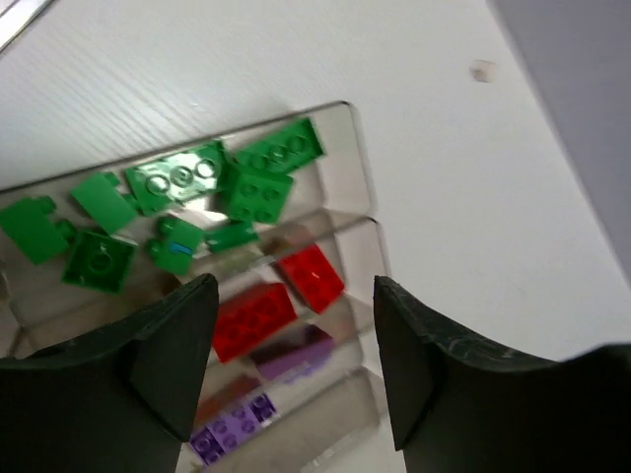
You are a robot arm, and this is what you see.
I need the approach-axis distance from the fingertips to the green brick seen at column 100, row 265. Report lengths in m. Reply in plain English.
That'd be 0.045 m.
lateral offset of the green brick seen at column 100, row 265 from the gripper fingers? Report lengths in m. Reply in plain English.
Probably 0.114 m to the left.
